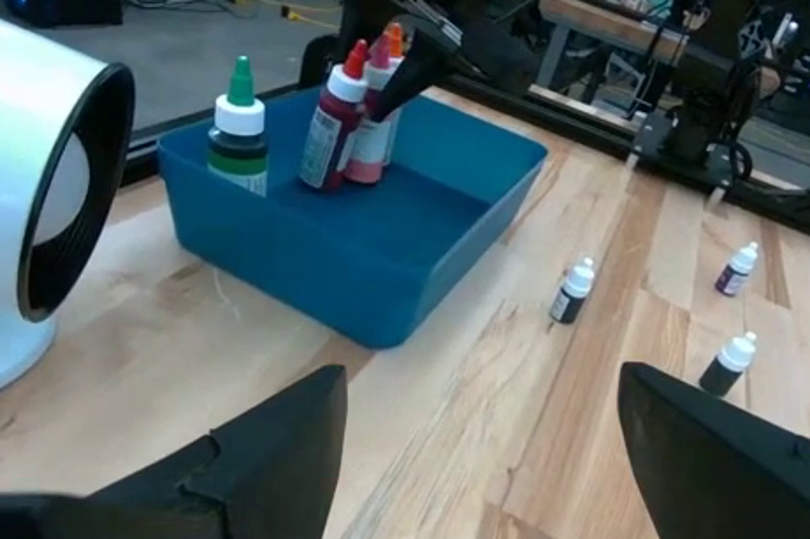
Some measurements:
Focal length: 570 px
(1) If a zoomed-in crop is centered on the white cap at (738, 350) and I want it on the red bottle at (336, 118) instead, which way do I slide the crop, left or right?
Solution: left
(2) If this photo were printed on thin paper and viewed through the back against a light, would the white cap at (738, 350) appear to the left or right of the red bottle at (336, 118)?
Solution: left
